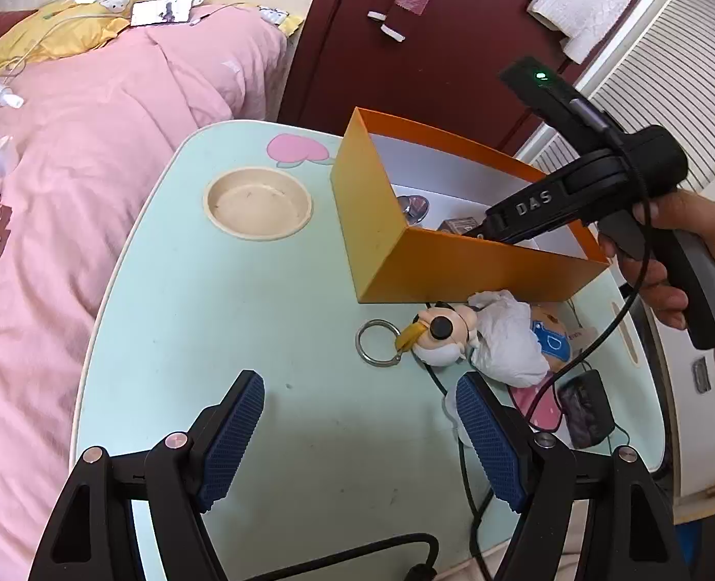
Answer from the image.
[INFO] range to the spot at pixel column 518, row 483 (centimeters): 6
[INFO] the spot at pixel column 246, row 182 z-depth (centimeters): 22
[INFO] straight-line distance the spot at pixel column 566, row 435 to the spot at pixel column 246, row 182 (centimeters): 32
[INFO] the spot at pixel column 198, row 355 camera depth (centimeters): 14
[INFO] direct distance the spot at pixel column 188, row 210–the spot at pixel column 518, row 483 (centimeters): 22
[INFO] the spot at pixel column 143, row 92 to the spot at pixel column 198, row 355 dist (centimeters): 39
[INFO] measured depth of the spot at pixel column 566, row 435 (centimeters): 19
